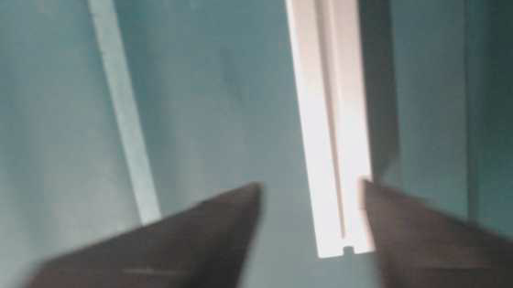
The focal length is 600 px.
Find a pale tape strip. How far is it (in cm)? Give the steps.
Pixel: (120, 101)
Edge pixels: (109, 89), (131, 84)
Size in the image = √((131 − 109)² + (89 − 84)²) = 23 px
Real size ≈ 1.2 cm
Depth = focal length × real size ÷ size in the image = 600 × 1.2 ÷ 23 = 31.3 cm
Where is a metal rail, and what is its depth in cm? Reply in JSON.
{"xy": [327, 110], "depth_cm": 25.9}
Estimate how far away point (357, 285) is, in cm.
35.8
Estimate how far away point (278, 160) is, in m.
0.328
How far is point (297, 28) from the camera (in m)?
0.244
